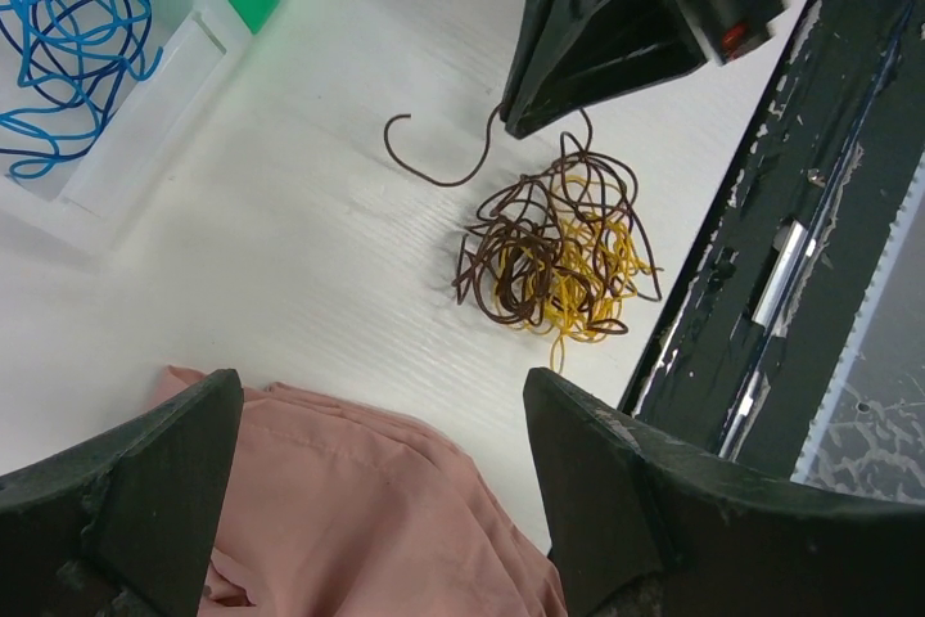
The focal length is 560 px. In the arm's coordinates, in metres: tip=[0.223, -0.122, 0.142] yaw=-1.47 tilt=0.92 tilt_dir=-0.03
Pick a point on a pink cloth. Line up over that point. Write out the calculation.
Pink cloth: at (366, 530)
Where the gripper would land: (341, 353)
Error right in the picture ≈ 0.010 m
Error up in the picture ≈ -0.085 m
Picture right, in the arm's axes = (cos(yaw), sin(yaw)) = (cos(-1.47), sin(-1.47)) = (0.101, -0.995)
Picture up, in the arm's axes = (-sin(yaw), cos(yaw)) = (0.995, 0.101)
Move = error right × picture right + error up × picture up = 0.010 × (0.101, -0.995) + (-0.085) × (0.995, 0.101) = (-0.084, -0.019) m
Target = tip + move = (0.223, -0.122) + (-0.084, -0.019) = (0.139, -0.141) m
Length of the move = √((-0.084)² + (-0.019)²) = 0.086 m
Lined up before the move (within 0.02 m)? 0.086 ≥ 0.02, so no
